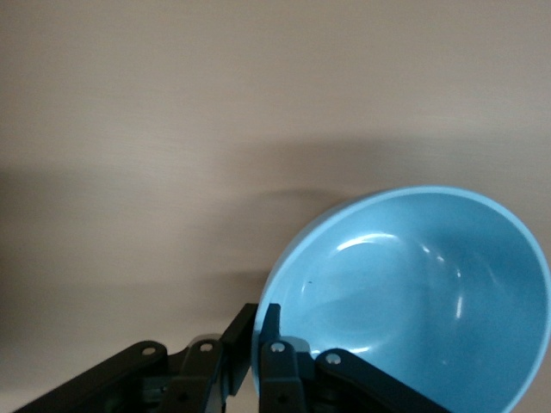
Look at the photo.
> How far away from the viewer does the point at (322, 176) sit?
Estimated at 7.6in.
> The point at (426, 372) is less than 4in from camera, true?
no
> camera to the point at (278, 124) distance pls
The point at (278, 124) sits about 7.5in away.
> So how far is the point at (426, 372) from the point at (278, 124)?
About 6.3in, straight-line.
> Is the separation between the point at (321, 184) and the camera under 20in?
yes
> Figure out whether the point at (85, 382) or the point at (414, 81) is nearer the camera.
The point at (85, 382) is closer.
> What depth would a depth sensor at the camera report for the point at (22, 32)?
Estimated at 7.0in.
